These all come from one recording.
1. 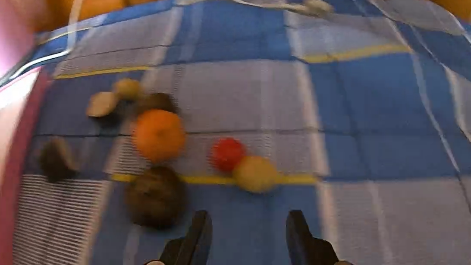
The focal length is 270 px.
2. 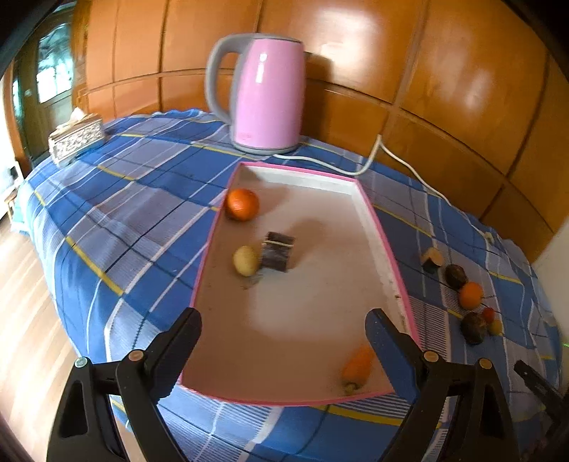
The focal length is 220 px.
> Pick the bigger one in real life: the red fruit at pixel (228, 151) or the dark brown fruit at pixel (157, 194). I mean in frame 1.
the dark brown fruit
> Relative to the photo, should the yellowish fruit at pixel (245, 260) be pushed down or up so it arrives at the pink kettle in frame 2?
up
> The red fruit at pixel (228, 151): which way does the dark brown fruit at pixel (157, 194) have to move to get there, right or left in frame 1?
right
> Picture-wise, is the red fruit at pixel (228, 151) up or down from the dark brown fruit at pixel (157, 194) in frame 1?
up
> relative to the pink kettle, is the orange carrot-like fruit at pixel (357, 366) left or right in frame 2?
right
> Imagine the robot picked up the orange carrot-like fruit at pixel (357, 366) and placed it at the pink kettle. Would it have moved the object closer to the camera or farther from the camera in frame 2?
farther
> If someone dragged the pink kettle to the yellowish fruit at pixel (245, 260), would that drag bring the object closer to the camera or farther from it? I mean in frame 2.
closer
